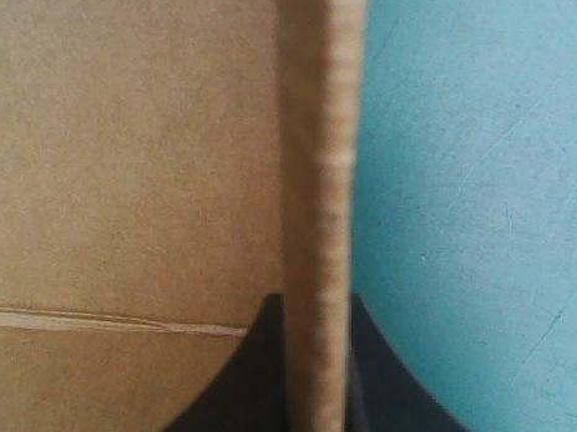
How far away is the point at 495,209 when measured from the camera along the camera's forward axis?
30.7 centimetres

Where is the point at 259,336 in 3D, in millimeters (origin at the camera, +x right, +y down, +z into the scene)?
(-5, 19, 101)

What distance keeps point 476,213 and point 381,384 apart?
237 mm

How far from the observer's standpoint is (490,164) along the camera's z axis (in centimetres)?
31.0

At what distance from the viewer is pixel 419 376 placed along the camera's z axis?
1.003 feet

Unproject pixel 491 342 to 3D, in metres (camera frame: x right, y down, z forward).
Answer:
(0.098, 0.061, 0.300)

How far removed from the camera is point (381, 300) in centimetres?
31.4

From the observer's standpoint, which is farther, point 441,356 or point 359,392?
point 441,356

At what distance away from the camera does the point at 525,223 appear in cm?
30.3

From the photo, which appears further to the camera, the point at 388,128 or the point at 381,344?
the point at 388,128

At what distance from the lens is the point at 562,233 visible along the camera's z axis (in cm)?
29.9

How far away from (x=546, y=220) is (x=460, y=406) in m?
0.10

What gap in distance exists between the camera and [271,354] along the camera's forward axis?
9.5 cm

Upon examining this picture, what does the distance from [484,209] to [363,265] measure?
67 mm

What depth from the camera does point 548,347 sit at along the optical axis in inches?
11.61

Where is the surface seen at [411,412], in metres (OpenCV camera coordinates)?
(0.016, 0.025, 0.080)

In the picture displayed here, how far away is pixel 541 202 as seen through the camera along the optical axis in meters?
0.30

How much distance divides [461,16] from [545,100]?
6.2cm

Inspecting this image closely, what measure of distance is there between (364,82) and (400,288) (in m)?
0.11

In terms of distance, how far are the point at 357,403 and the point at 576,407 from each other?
25.0 centimetres
